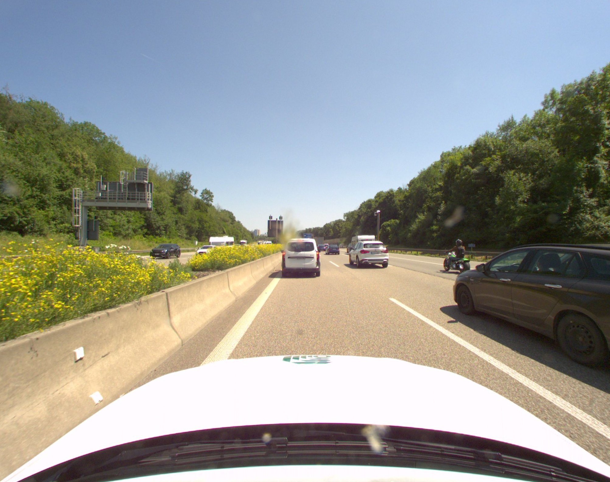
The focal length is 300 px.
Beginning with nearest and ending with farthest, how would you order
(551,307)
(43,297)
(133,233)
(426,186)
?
(43,297) → (551,307) → (133,233) → (426,186)

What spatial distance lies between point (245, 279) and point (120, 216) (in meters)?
50.7

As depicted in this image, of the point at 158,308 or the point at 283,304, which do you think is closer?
the point at 158,308

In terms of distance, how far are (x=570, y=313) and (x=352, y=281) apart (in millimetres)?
8075

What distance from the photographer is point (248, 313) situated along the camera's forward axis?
6.57 metres

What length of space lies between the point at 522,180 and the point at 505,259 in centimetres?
3206

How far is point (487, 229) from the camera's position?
116 feet

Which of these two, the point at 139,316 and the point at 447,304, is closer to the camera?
the point at 139,316

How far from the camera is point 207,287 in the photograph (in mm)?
6236

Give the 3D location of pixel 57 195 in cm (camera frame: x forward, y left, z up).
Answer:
(3966, 3348, 611)

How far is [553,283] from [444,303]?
342cm

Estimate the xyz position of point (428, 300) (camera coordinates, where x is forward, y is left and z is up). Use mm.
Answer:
(7841, -3247, -1557)

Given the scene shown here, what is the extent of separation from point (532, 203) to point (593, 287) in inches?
1238

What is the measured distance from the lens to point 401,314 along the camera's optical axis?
6.37m

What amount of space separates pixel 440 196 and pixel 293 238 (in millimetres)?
48675

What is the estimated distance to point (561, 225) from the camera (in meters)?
26.4

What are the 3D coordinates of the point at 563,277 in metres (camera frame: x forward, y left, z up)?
(4.05, -3.50, -0.49)

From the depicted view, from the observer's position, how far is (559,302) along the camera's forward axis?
396 centimetres

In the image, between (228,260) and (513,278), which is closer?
(513,278)

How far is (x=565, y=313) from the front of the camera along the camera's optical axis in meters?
3.88

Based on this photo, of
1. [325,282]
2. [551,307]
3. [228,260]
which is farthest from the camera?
[325,282]

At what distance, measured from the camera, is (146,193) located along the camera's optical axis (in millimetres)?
34712

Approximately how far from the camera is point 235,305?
7.33 meters
